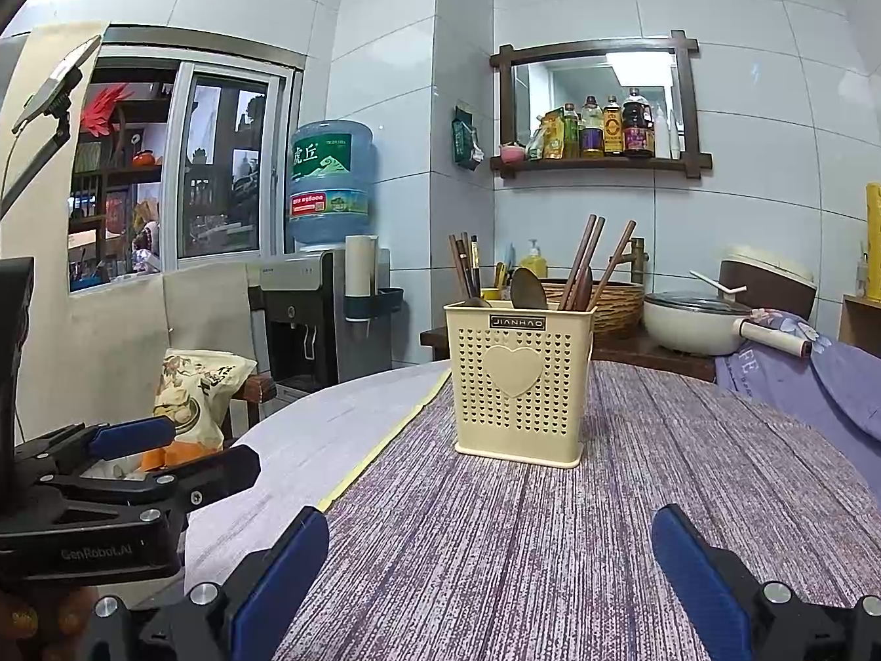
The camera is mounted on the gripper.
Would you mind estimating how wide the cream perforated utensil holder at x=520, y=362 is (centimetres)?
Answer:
13.2 centimetres
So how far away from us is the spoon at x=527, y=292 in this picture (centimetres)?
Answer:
41.0 centimetres
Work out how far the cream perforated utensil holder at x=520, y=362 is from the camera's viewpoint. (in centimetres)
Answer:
37.3 centimetres
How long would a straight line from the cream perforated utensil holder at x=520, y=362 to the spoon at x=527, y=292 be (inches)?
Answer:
3.4 inches
